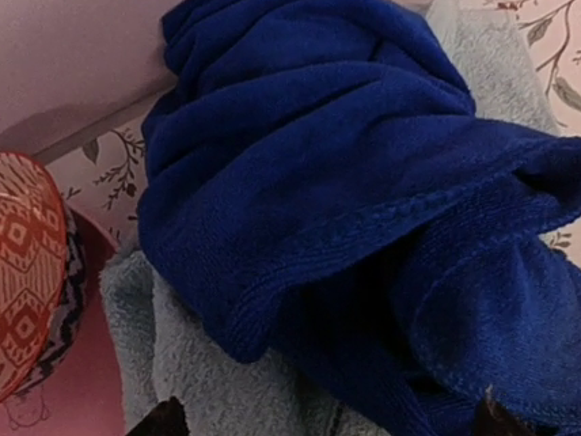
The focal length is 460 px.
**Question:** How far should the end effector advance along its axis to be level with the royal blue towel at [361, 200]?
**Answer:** 4.3 centimeters

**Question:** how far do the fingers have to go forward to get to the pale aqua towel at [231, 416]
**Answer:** 1.9 centimeters

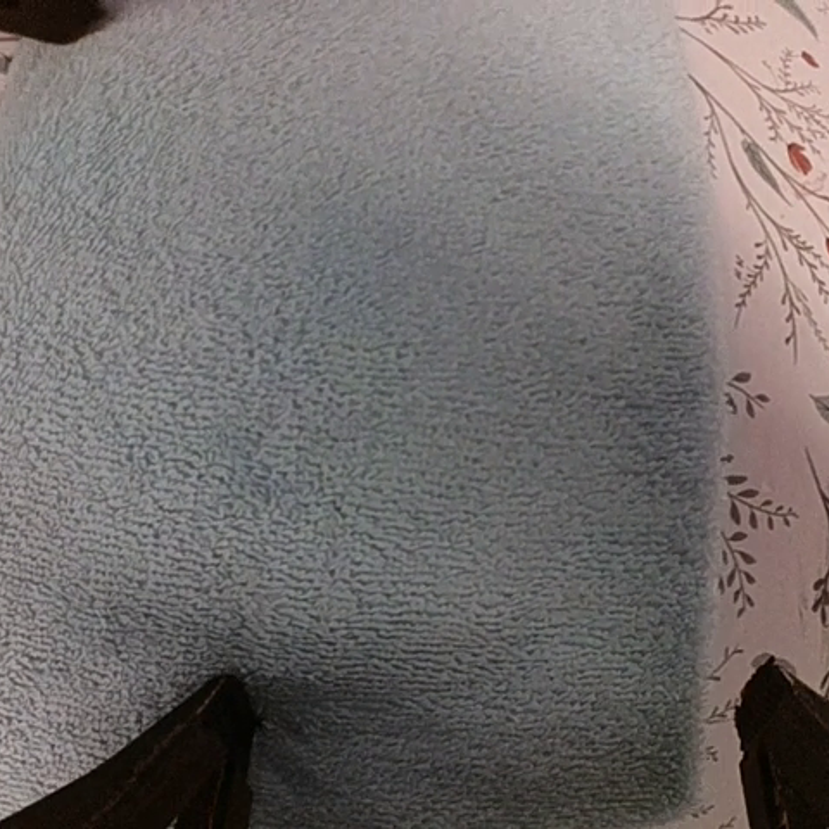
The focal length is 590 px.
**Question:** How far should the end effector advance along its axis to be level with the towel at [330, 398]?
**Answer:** 3.3 centimeters

